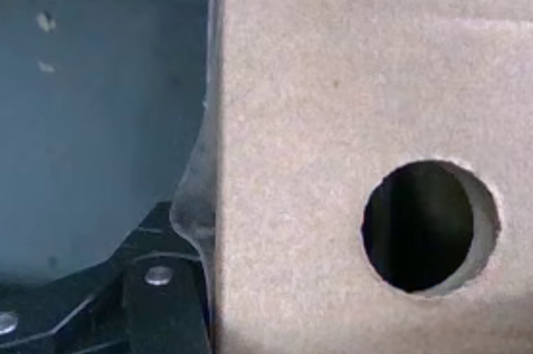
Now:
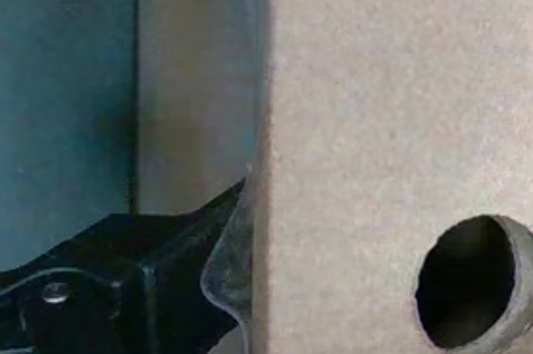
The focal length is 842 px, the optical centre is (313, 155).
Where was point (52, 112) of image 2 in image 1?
[155, 145]
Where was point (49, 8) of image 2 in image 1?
[162, 86]
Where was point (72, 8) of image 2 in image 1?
[174, 88]
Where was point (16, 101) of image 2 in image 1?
[136, 136]
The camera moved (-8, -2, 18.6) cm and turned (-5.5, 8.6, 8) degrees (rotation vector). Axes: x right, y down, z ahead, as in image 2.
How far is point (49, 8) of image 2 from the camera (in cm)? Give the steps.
Same point in image 1: (162, 86)
Lens distortion: small
Corrected for the turn = (162, 86) rotated by (5.5, -8.6, -8) degrees = (10, 31)
Disparity in x = 10 - 49 = -39 px
Pixels from centre = 10 - 313 = -303 px
Depth = (focal length * move right - pixels from centre * move ahead) / disparity = (842 * (-8) - (-303) * 18.6) / (-39) = (-6736 - (-5635.8)) / (-39) = -1100.2 / (-39) = 28.2 cm
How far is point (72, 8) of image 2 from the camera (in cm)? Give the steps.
Same point in image 1: (174, 88)
Lens distortion: small
Corrected for the turn = (174, 88) rotated by (5.5, -8.6, -8) degrees = (23, 32)
Disparity in x = 23 - 72 = -49 px
Pixels from centre = 23 - 313 = -290 px
Depth = (focal length * move right - pixels from centre * move ahead) / disparity = (842 * (-8) - (-290) * 18.6) / (-49) = (-6736 - (-5394)) / (-49) = -1342 / (-49) = 27.4 cm
